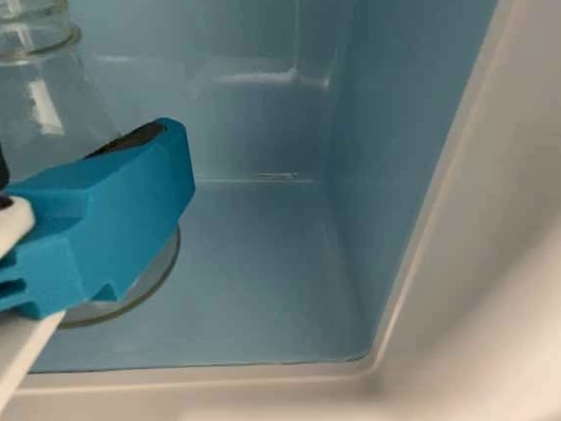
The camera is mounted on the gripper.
Taking depth into account, the flask at (34, 90) and the surface at (255, 186) are 141mm apart.
Along the camera's viewing axis, the flask at (34, 90) is 133mm out.
From the lens, the surface at (33, 400) is about 158mm away.
Seen from the camera, the surface at (255, 186) lies at a depth of 259mm.
